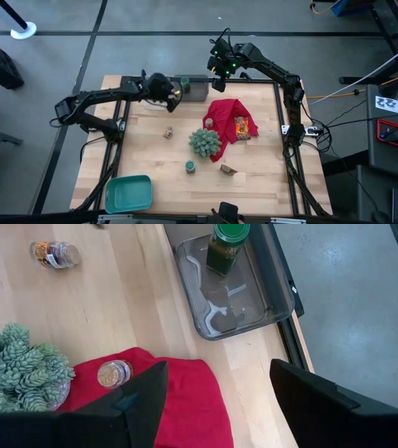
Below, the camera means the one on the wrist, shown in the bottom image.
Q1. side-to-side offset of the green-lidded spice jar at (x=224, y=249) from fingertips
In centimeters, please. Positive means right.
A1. 2.5

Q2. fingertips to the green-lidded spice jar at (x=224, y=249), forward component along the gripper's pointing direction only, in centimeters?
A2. 19.5

